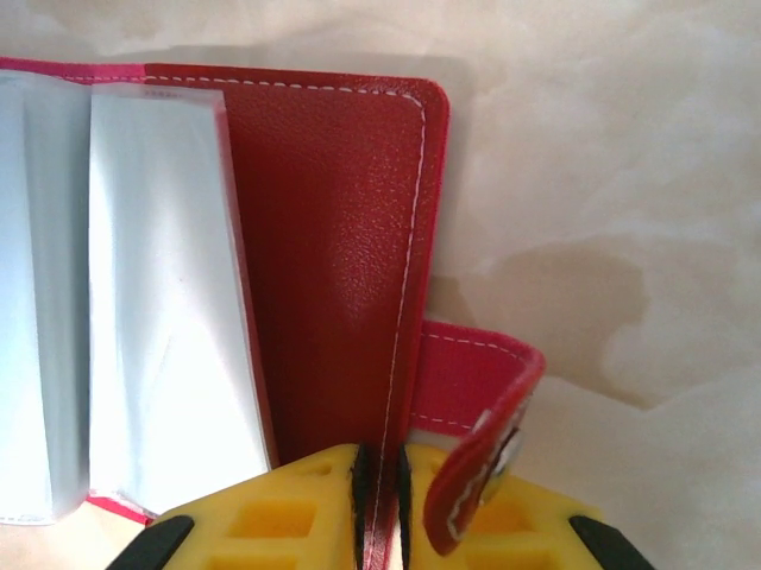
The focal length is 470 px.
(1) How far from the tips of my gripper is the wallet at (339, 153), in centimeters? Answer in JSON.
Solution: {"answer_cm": 6.1}
